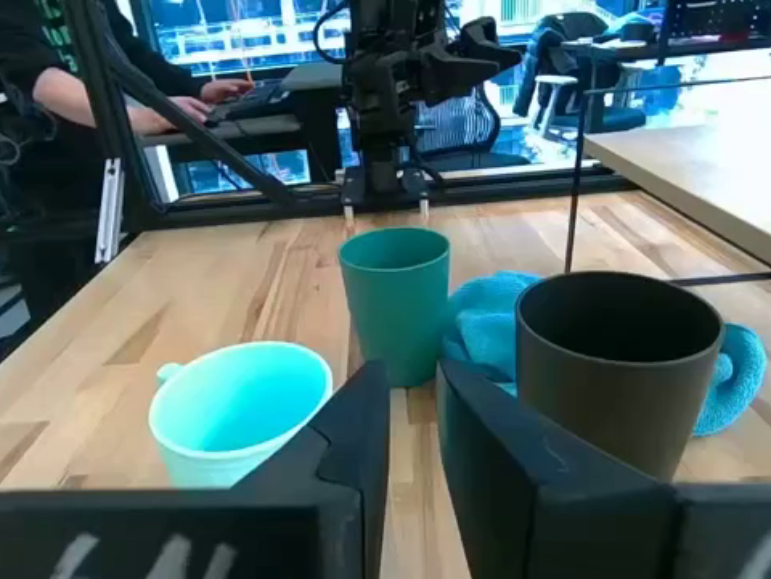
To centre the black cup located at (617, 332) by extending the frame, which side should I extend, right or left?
right
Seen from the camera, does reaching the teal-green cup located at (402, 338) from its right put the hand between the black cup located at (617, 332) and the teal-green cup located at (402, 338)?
yes
